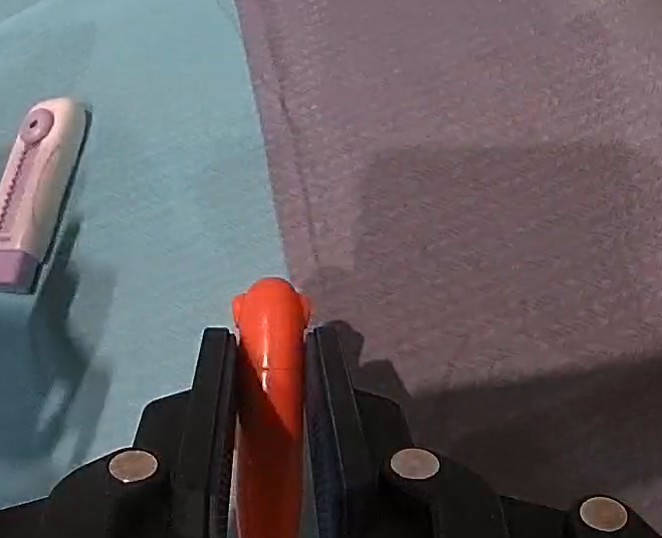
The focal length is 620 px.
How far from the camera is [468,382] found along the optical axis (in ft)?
0.497

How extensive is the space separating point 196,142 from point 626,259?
14.2 cm

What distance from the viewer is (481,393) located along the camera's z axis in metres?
0.149

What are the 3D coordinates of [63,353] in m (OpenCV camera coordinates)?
(-0.084, 0.029, 0.184)

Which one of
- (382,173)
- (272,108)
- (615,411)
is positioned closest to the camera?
(615,411)

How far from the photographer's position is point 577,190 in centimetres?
16.3

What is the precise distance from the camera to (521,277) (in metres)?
0.158

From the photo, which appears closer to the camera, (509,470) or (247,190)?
(509,470)

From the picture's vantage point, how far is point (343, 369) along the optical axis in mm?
106

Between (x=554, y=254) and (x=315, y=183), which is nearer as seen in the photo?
(x=554, y=254)

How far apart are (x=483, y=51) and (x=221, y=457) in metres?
0.156

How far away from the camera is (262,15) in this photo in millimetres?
221

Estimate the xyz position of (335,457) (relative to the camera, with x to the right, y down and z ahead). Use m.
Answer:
(0.001, 0.027, 0.086)

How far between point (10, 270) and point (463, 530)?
0.174 m

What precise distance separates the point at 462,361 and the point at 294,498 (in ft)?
0.195

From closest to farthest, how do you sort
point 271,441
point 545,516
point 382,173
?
point 545,516, point 271,441, point 382,173

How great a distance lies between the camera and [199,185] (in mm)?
197

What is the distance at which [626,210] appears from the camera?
157 millimetres

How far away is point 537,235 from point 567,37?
7.2 cm

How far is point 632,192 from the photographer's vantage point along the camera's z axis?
15.8cm

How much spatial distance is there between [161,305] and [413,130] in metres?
0.093

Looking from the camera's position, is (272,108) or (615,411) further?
(272,108)

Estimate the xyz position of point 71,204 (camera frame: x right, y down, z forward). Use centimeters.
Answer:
(-9.3, -2.2, 20.8)
